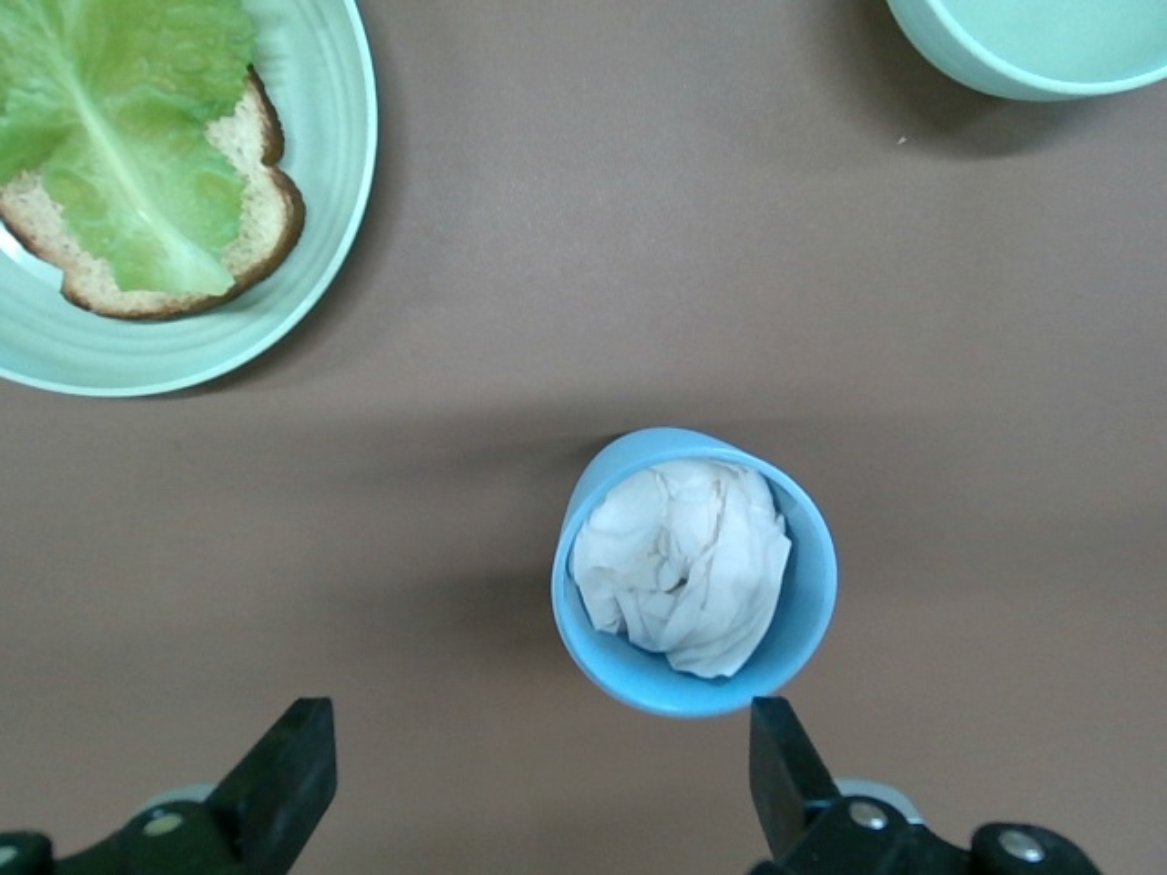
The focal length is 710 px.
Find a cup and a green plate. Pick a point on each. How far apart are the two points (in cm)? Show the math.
Cup: at (633, 675), depth ≈ 21.4 cm
Green plate: at (314, 62), depth ≈ 25.6 cm
Offset across the image ≈ 23.8 cm
Depth offset = 25.6 − 21.4 = 4.2 cm
Total distance = √(offset across the image² + depth offset²) = √(23.8² + 4.2²) = 24.2 cm
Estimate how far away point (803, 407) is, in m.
0.292
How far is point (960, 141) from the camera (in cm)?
27.6
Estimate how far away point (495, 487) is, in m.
0.293
